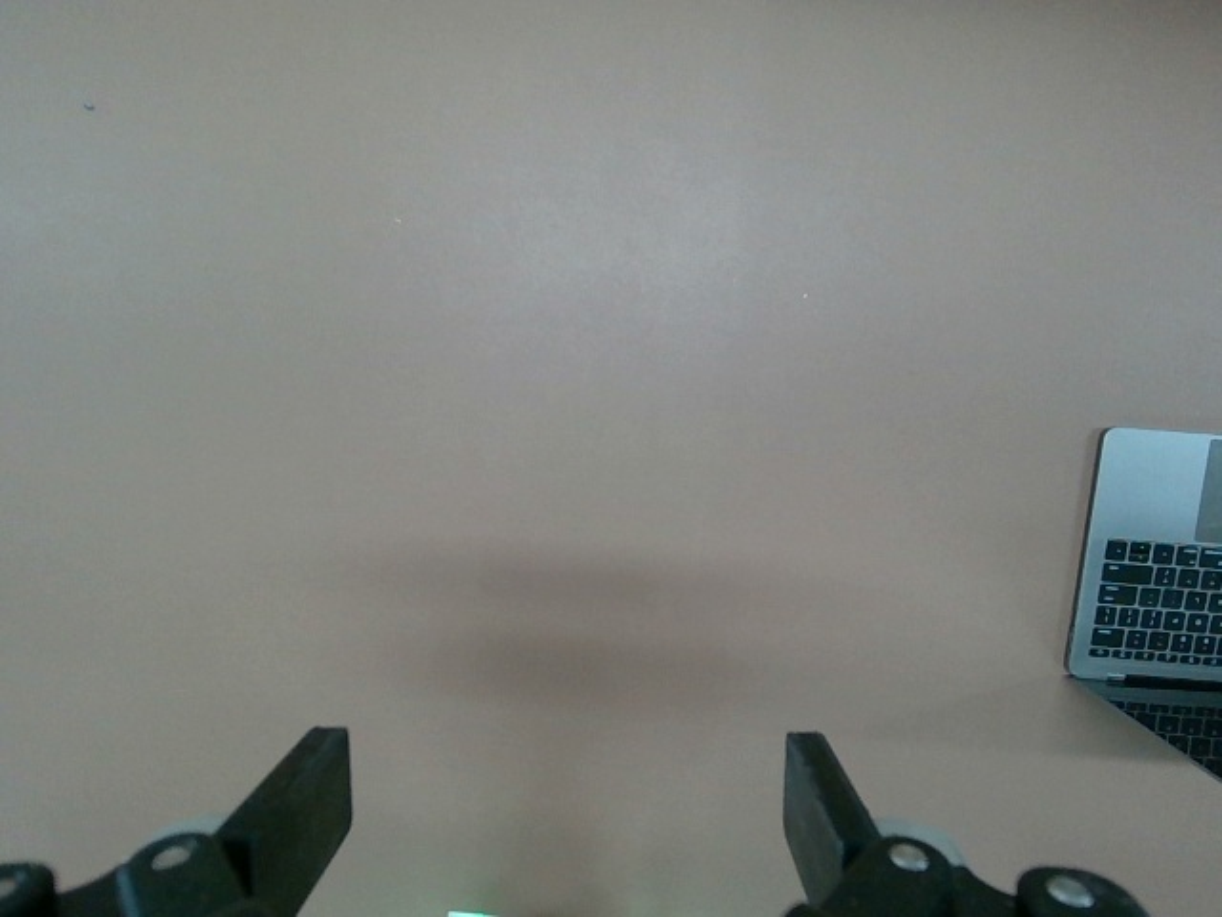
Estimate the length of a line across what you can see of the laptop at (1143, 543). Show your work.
Actual span ≈ 22.9 cm
Endpoints: (1143, 430), (1143, 725)
Apparent span = 725 − 430 = 295 px
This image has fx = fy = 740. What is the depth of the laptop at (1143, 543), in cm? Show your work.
Depth = focal length × actual span ÷ apparent span = 740 × 22.9 ÷ 295 = 57.4 cm
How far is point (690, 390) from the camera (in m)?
0.60
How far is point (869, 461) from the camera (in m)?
0.60
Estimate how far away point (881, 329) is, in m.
0.59
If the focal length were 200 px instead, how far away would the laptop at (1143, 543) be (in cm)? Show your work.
Depth = focal length × actual span ÷ apparent span = 200 × 22.9 ÷ 295 = 15.5 cm
